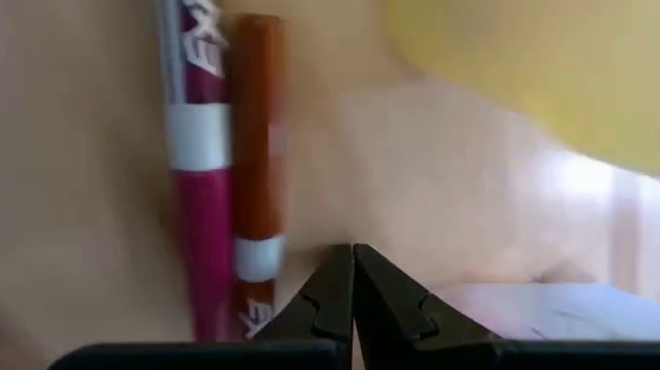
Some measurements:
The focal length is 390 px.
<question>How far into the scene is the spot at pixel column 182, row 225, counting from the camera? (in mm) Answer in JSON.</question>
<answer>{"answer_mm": 81}</answer>
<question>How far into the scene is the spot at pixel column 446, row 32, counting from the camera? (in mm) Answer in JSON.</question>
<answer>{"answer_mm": 93}</answer>
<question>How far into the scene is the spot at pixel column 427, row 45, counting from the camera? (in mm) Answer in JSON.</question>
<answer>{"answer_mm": 92}</answer>
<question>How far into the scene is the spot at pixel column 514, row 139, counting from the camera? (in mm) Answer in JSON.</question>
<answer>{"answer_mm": 112}</answer>
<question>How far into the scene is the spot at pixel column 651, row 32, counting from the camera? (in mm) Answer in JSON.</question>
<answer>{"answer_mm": 115}</answer>
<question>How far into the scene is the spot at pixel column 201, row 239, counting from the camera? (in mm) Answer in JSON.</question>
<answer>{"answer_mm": 80}</answer>
